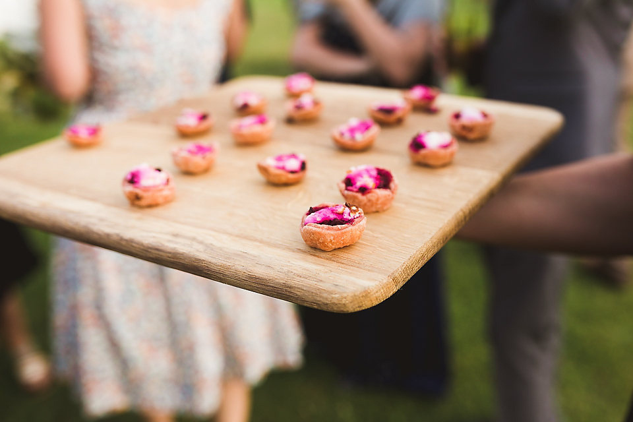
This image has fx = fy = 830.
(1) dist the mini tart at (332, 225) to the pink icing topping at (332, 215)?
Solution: 0.008m
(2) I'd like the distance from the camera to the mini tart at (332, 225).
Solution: 0.555m
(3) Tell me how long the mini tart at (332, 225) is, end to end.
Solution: 0.045m
